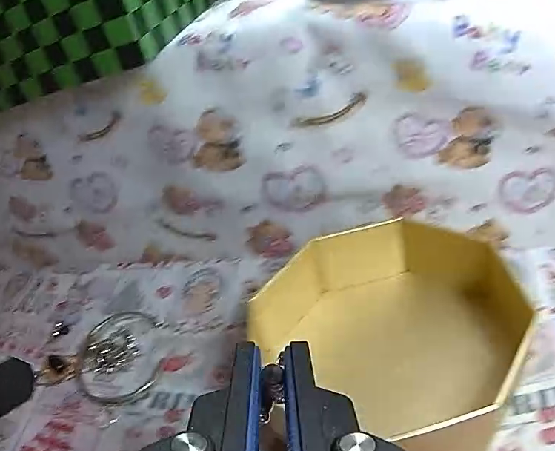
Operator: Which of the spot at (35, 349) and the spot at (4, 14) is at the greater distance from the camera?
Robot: The spot at (35, 349).
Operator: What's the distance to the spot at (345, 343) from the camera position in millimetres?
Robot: 222 millimetres.
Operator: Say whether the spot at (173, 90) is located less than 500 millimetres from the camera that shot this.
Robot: Yes.
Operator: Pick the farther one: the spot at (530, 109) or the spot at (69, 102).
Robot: The spot at (69, 102).
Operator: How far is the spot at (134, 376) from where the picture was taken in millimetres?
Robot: 234 millimetres.
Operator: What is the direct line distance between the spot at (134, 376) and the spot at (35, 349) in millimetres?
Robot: 86 millimetres.
